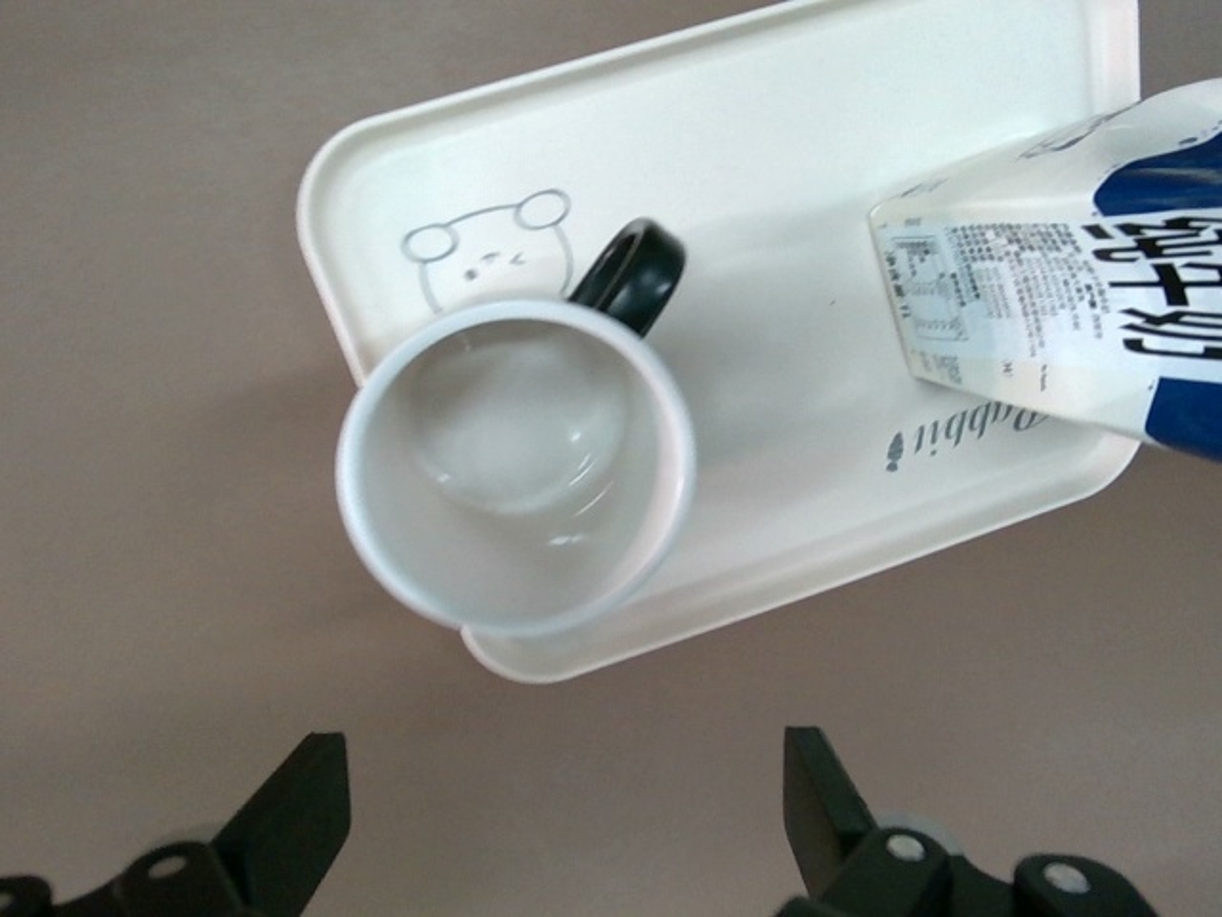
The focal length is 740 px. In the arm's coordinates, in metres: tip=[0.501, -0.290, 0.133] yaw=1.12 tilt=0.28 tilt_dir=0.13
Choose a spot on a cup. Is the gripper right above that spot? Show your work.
Cup: at (516, 469)
Where the gripper would land: (550, 621)
Offset right in the picture ≈ -0.006 m
Offset up in the picture ≈ 0.019 m
Picture right, in the arm's axes = (cos(yaw), sin(yaw)) = (cos(1.12), sin(1.12)) = (0.436, 0.900)
Picture up, in the arm's axes = (-sin(yaw), cos(yaw)) = (-0.900, 0.436)
Move = offset right × picture right + offset up × picture up = -0.006 × (0.436, 0.900) + 0.019 × (-0.900, 0.436) = (-0.020, 0.003) m
Goal = tip + move = (0.501, -0.290) + (-0.020, 0.003) = (0.481, -0.287) m
Length of the move = √((-0.020)² + 0.003²) = 0.02022 m
Lined up (within 0.02 m)? 0.02022 ≥ 0.02, so no
